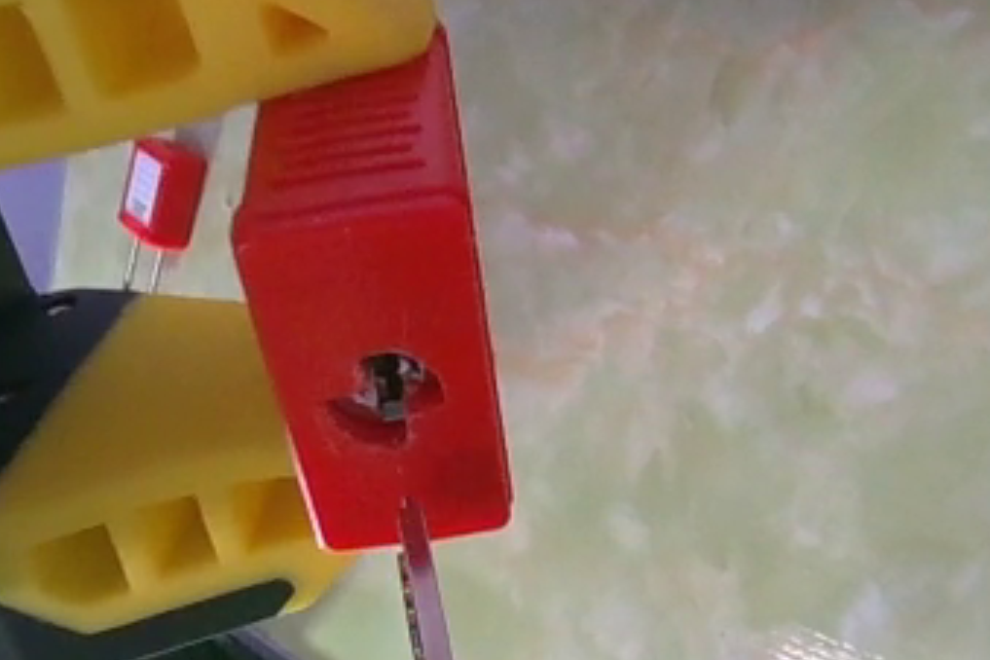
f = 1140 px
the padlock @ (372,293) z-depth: 9.7 centimetres
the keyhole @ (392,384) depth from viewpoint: 10.6 centimetres
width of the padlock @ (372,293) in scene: 2.0 centimetres
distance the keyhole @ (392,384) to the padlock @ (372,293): 1.2 centimetres
